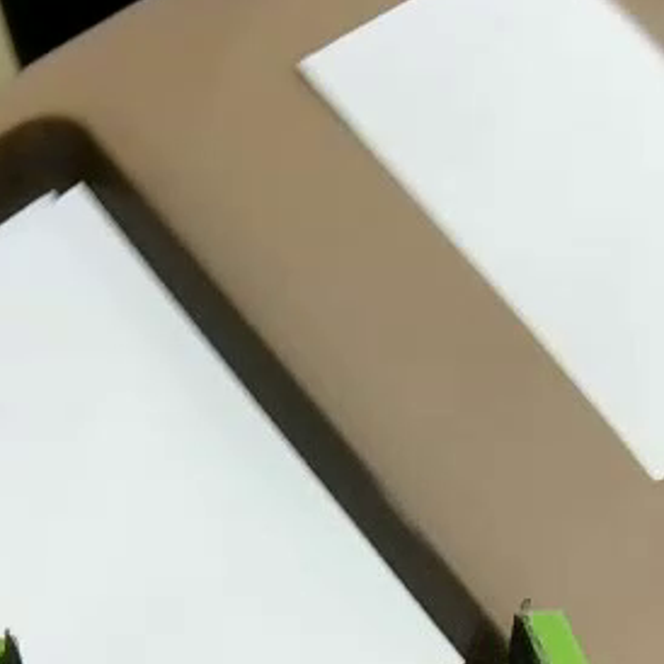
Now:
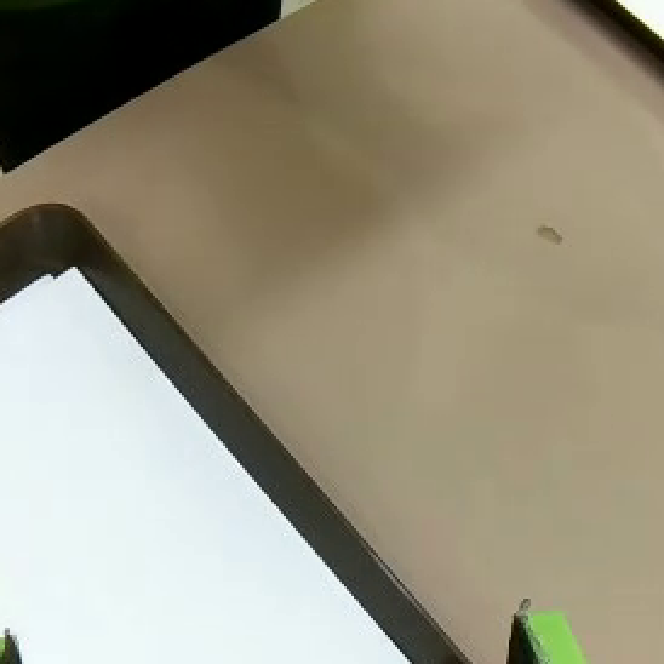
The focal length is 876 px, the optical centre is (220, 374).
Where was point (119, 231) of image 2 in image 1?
[128, 145]
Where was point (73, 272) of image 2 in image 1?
[79, 190]
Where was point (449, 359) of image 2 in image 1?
[493, 295]
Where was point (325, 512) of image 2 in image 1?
[355, 468]
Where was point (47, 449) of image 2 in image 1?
[45, 392]
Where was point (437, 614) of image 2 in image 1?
[473, 580]
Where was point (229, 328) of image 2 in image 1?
[249, 255]
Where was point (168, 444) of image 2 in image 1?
[180, 387]
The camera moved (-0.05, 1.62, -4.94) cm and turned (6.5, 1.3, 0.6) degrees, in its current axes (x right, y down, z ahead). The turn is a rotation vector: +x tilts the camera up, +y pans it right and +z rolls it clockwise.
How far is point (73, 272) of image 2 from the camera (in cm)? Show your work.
Match in image 1: (79, 190)
Lens distortion: small
Without the rotation = (79, 190) rotated by (-6.5, -1.3, -0.6) degrees = (60, 293)
Disparity in y = 293 − 272 = 21 px
Pixels from centre = 293 − 374 = -81 px
Depth = (focal length × move down − pixels from centre × move ahead) ÷ disparity = (876 × 1.62 − (-81) × (-4.94)) ÷ 21 = (1419.12 − 400.14) ÷ 21 = 1018.98 ÷ 21 = 48.5 cm
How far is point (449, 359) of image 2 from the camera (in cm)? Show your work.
Match in image 1: (493, 295)
Lens distortion: too large to triangulate
Depth ≈ 48.5 cm
